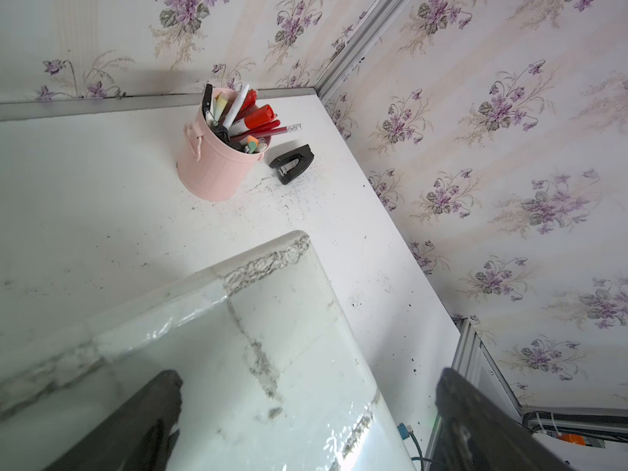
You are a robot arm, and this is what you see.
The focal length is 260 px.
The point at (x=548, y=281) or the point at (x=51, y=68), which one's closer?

point at (x=51, y=68)

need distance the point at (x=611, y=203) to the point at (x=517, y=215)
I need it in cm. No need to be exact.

14

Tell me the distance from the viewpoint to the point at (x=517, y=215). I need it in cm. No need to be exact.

61

